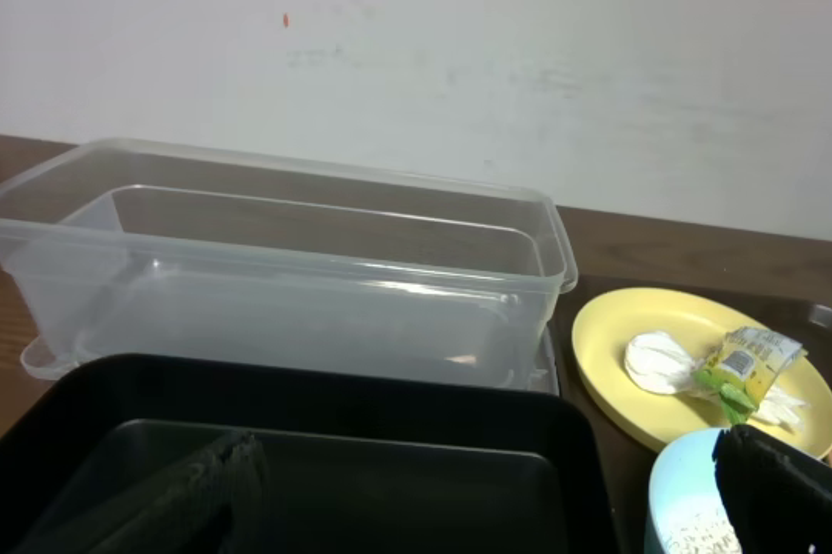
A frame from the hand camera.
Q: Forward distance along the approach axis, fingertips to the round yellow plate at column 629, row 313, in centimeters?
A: 29.1 centimeters
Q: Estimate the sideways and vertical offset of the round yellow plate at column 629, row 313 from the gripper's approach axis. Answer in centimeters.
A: 11.8 centimeters to the right, 13.7 centimeters down
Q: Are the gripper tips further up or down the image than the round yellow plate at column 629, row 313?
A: down
